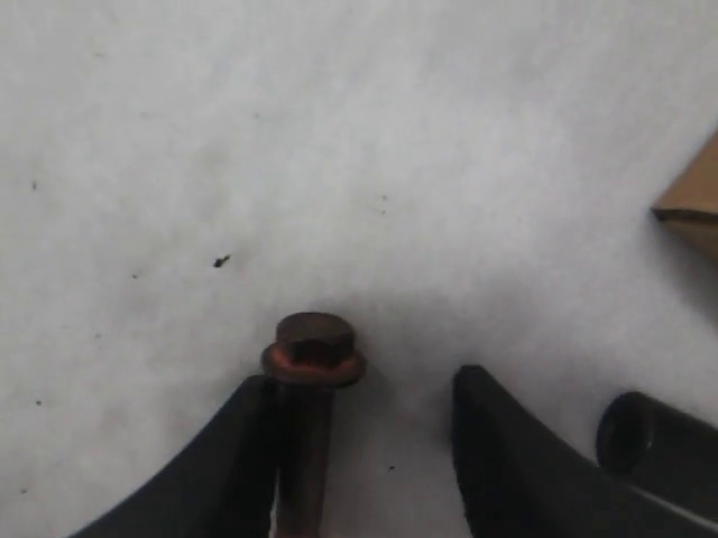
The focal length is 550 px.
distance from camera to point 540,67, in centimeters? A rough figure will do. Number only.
11

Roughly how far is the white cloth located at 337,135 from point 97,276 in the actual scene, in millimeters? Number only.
58

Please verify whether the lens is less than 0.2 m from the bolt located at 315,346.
Yes

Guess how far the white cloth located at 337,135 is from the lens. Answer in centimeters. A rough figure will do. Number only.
11

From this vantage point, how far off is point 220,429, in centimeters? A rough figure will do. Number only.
9

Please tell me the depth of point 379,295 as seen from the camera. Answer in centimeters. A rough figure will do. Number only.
12

